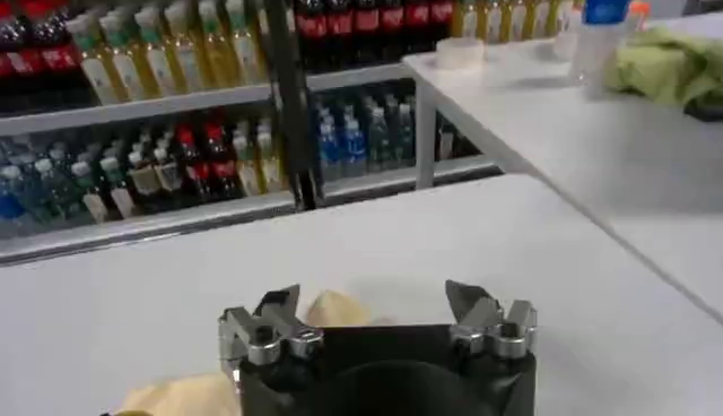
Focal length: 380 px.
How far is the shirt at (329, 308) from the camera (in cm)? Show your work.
Actual span ≈ 3.9 cm
Edge pixels: (308, 308), (365, 308)
Apparent span = 365 − 308 = 57 px
Distance from the camera = focal length × actual span / apparent span = 380 × 3.9 / 57 = 26.0 cm
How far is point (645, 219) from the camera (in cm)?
32.9
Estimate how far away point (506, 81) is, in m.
0.677
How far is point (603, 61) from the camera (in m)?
0.600
